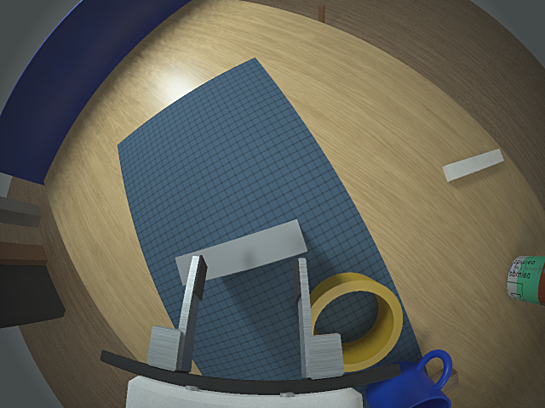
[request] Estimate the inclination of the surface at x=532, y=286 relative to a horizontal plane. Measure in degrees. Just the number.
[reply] 90
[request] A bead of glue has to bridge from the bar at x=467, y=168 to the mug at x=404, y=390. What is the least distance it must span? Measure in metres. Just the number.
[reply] 0.200
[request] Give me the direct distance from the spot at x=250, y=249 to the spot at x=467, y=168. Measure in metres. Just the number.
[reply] 0.286
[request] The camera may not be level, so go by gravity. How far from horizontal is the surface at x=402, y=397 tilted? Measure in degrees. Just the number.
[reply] 90
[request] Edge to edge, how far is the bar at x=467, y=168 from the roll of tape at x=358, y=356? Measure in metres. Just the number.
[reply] 0.157
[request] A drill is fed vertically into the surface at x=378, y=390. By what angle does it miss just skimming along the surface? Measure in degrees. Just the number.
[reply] 0
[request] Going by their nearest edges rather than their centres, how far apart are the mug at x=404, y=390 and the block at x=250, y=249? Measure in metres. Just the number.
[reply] 0.188
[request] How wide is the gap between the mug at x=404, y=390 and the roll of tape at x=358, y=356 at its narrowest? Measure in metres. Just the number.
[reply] 0.052
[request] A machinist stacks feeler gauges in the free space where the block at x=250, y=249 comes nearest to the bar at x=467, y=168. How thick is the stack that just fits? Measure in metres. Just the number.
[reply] 0.200
